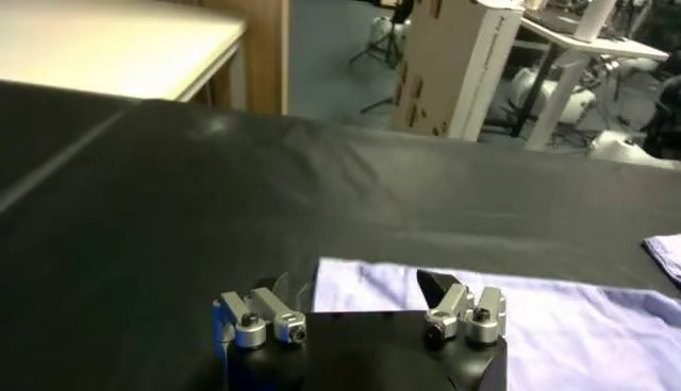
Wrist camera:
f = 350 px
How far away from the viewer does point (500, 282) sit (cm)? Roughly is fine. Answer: 30 centimeters
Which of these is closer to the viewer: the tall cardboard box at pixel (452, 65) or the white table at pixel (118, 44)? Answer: the white table
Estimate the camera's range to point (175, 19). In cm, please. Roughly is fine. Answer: 84 centimeters
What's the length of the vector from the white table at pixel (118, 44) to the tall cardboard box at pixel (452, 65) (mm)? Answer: 933 millimeters
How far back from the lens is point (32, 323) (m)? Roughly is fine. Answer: 0.23 meters
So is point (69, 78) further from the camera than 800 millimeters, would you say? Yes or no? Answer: no
